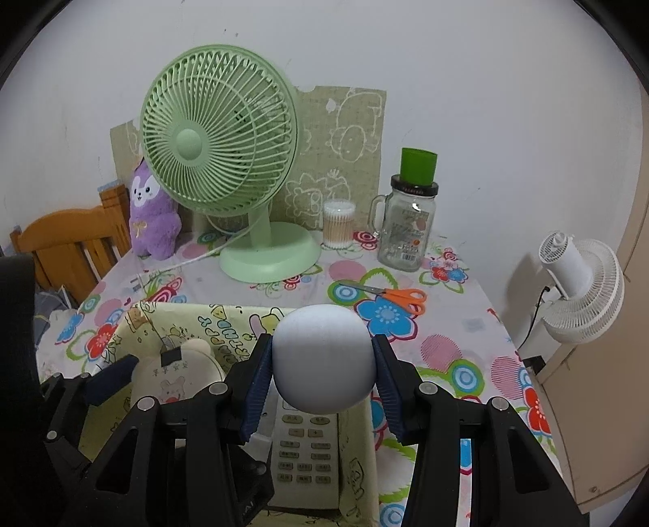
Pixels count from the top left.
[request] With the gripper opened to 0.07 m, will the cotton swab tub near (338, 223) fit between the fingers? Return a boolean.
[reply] true
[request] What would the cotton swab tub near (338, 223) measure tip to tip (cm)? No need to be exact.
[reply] 9 cm
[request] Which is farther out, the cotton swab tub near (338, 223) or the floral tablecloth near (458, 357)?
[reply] the cotton swab tub
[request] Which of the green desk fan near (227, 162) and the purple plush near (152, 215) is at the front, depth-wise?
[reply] the green desk fan
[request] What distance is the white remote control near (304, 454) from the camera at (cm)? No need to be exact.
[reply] 13 cm
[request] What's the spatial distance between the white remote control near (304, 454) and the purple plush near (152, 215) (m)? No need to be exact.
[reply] 0.45 m
